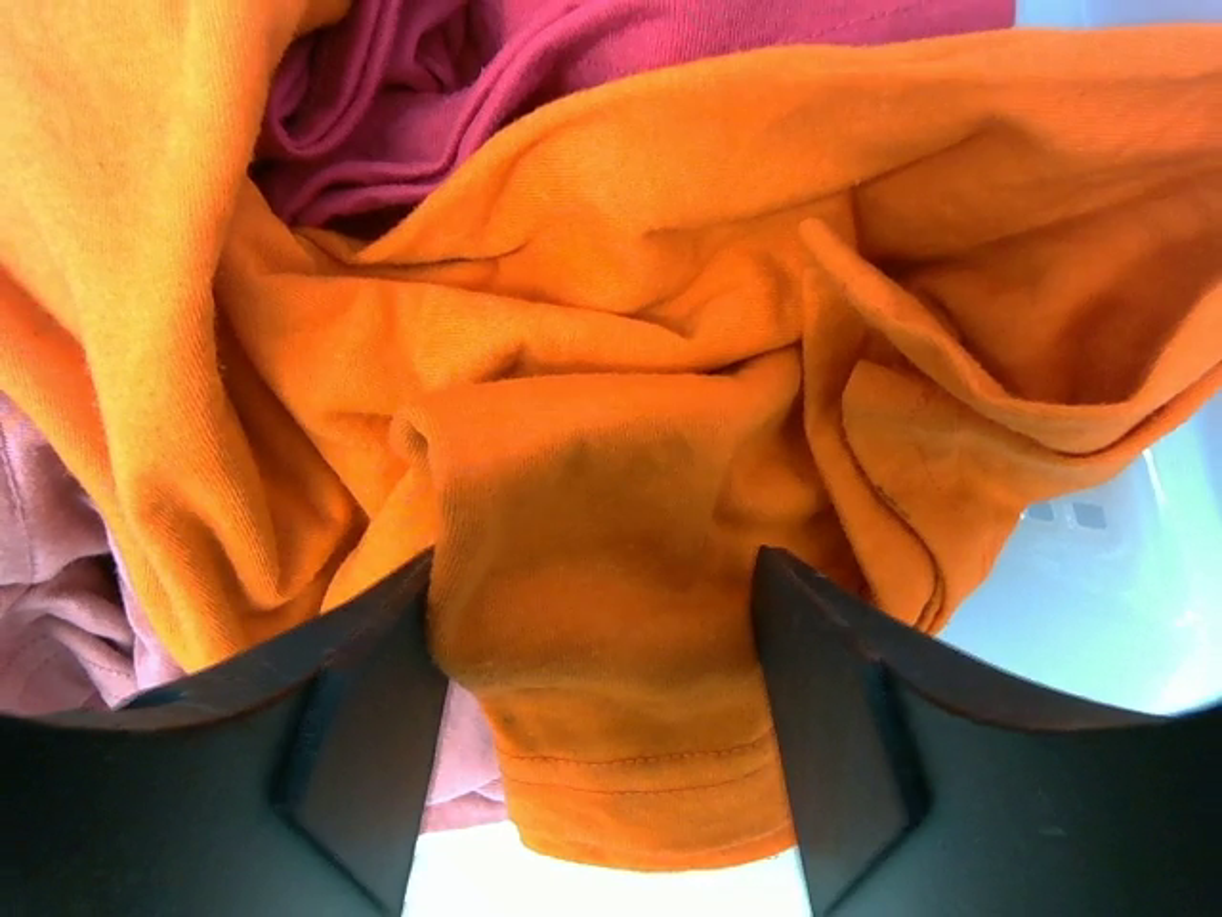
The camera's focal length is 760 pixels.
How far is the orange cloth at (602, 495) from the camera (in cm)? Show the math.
Physical size: about 14.3 cm
Edges: (592, 861), (614, 85)
Apparent size = sqrt((614 - 592)^2 + (861 - 85)^2) = 776 px
Depth = focal length * physical size / apparent size = 760 * 14.3 / 776 = 14.0 cm
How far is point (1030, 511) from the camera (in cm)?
18.0
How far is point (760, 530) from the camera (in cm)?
14.9
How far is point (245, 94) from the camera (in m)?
0.104
